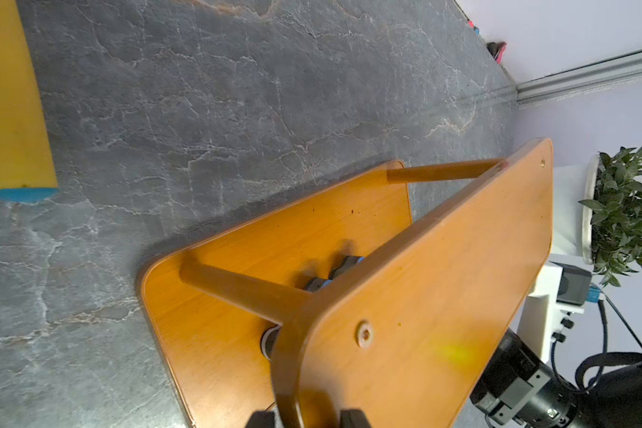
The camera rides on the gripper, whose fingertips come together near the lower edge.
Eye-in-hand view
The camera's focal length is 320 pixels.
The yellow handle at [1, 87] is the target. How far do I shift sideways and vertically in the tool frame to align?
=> left 12.2 centimetres, up 8.4 centimetres
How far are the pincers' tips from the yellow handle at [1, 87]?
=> 16.8 centimetres
